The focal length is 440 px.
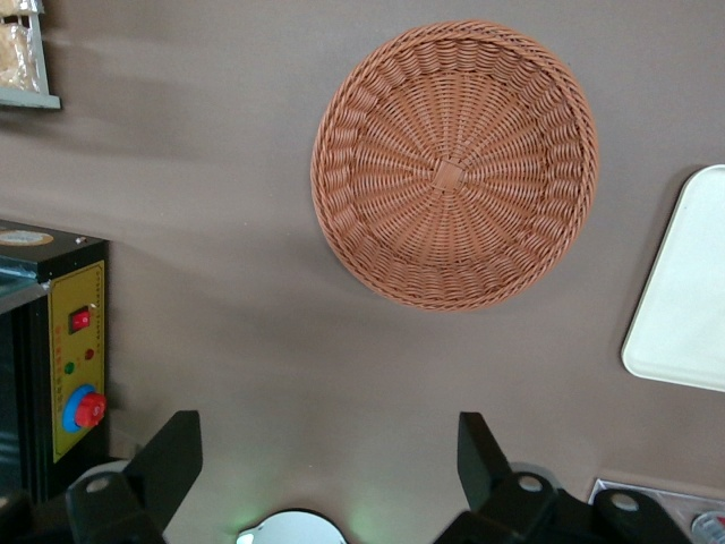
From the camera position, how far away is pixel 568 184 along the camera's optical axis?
0.466 metres

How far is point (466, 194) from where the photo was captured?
1.631ft

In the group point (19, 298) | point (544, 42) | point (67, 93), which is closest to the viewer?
point (19, 298)

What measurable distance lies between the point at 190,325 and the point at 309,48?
0.370 m

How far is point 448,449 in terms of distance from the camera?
0.612m

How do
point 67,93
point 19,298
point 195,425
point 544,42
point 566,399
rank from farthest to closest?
point 566,399 > point 67,93 > point 544,42 > point 19,298 > point 195,425

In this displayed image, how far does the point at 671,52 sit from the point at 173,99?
1.780ft

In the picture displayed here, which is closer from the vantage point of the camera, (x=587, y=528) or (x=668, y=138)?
(x=587, y=528)

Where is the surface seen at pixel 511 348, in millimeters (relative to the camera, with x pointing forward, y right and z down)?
(564, 187, 91)

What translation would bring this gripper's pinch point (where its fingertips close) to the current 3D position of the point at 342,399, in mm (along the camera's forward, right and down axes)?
(434, -19, 113)

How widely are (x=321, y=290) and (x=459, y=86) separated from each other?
0.284 metres

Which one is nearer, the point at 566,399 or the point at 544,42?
the point at 544,42

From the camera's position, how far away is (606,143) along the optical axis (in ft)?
1.601

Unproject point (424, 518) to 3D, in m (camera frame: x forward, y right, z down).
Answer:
(0.648, 0.087, 0.357)

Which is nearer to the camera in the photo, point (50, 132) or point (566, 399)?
point (50, 132)

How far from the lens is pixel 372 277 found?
0.493m

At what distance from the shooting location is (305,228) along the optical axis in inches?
21.00

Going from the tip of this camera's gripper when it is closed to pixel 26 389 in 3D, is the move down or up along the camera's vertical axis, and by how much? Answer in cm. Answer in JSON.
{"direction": "down", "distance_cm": 6.5}

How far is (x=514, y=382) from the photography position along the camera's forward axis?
0.577 m

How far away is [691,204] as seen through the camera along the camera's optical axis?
1.644ft

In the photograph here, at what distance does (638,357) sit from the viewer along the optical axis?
0.558 m

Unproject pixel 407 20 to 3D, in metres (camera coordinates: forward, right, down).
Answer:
(0.464, 0.044, -0.273)

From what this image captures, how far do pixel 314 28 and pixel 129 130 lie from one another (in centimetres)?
24.4

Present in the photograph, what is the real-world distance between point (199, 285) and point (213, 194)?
0.388ft

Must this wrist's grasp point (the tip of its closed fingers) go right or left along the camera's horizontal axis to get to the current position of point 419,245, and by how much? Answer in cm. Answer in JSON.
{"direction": "right", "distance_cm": 7.6}

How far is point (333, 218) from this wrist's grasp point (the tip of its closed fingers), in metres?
0.342

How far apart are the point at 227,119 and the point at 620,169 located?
0.451 m
